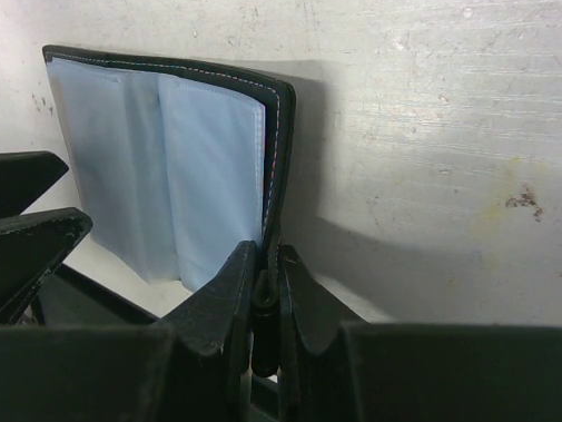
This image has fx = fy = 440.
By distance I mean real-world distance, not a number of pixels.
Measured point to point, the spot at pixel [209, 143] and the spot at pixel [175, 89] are 24 mm apart.
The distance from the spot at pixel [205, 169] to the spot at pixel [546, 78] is 106 mm.
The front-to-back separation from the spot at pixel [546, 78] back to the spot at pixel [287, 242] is 67 mm.
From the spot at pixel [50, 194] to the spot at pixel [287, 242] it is 196 mm.
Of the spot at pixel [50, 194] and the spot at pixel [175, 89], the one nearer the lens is the spot at pixel [175, 89].
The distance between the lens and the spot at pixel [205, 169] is 156 mm.
